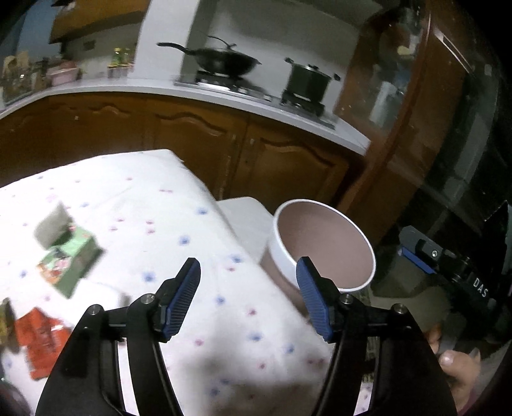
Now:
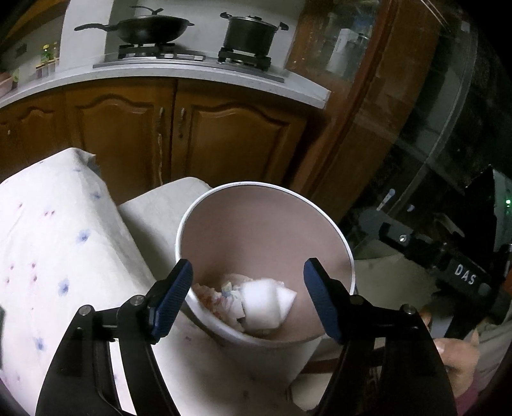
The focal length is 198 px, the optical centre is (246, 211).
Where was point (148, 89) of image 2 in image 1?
[225, 117]
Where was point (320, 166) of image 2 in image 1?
[357, 203]
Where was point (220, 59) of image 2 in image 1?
[283, 100]
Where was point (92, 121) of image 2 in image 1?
[169, 132]
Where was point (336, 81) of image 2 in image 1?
[376, 131]
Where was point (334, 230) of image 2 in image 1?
[365, 239]
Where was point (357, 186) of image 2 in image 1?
[385, 224]
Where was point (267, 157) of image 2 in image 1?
[314, 191]
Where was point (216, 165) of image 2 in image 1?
[271, 192]
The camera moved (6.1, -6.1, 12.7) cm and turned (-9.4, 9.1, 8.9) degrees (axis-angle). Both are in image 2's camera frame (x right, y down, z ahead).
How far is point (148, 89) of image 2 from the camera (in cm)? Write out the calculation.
Same point in image 1: (225, 117)
Lens distortion: too large to triangulate
Estimated depth ≈ 47.7 cm
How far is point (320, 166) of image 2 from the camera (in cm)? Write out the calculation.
Same point in image 1: (357, 203)
Lens distortion: too large to triangulate
Estimated depth ≈ 63.7 cm
